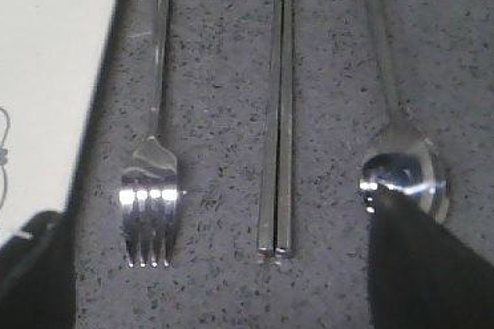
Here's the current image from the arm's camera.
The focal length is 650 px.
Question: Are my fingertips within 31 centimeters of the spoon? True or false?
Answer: True.

